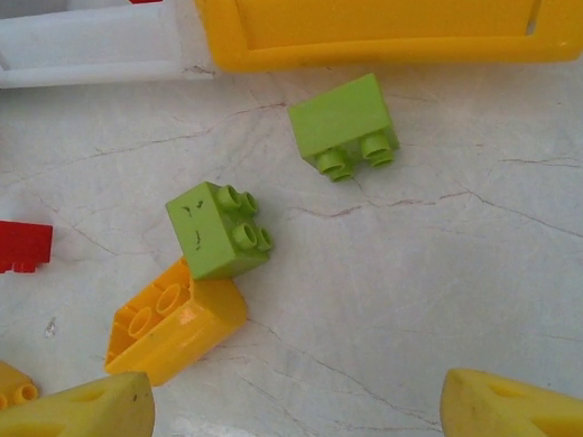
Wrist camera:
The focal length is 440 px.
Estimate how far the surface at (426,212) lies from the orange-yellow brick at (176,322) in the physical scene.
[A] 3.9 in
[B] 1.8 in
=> A
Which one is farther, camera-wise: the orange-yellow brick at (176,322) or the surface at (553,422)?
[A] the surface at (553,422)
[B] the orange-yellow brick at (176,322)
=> B
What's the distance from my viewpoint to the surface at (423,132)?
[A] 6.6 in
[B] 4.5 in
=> A
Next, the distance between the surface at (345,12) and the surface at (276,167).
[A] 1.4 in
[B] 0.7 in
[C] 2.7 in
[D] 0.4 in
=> C
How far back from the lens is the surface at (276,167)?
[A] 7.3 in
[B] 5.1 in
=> A
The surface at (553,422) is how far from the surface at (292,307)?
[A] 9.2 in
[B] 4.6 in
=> B
